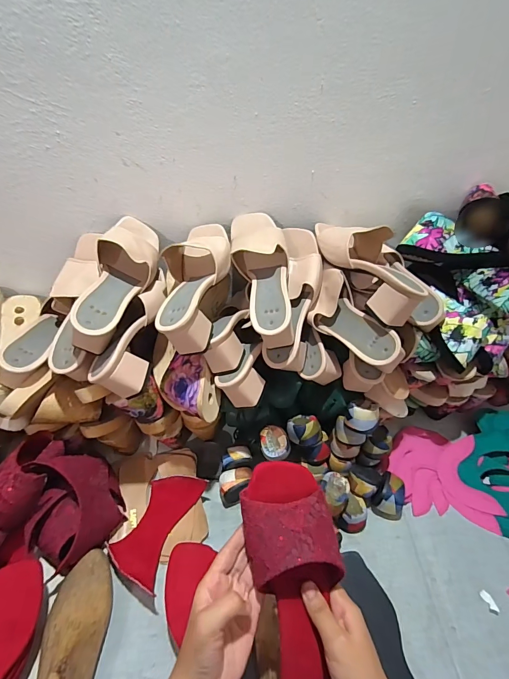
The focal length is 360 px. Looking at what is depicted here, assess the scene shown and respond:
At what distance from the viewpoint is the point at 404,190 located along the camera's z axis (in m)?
0.624

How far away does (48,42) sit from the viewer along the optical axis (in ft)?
1.401

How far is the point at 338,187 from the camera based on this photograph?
1.975 feet

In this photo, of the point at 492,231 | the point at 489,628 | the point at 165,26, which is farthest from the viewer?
the point at 492,231

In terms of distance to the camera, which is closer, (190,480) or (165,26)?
(165,26)

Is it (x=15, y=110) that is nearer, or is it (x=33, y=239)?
(x=15, y=110)

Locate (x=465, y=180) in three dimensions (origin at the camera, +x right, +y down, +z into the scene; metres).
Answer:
(0.376, -0.283, 0.637)

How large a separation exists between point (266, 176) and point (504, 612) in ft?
2.378

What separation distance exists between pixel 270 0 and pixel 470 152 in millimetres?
407

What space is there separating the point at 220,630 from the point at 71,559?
0.314 m

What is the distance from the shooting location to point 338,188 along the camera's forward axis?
603mm

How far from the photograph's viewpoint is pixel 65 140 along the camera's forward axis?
0.501 metres

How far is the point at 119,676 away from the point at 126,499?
0.218m

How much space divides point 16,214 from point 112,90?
259 mm

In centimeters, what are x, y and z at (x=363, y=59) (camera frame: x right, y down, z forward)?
(14.7, -37.9, 48.7)

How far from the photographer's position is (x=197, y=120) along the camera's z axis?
0.505m

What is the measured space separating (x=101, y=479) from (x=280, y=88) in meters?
0.625

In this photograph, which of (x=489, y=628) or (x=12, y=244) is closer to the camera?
(x=489, y=628)

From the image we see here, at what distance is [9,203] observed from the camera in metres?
0.565

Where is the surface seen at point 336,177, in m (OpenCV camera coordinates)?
(0.135, -0.267, 0.592)

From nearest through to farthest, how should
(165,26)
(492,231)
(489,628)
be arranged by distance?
(165,26) < (489,628) < (492,231)

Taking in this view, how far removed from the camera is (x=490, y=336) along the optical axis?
23.12 inches

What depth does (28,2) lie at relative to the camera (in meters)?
0.402
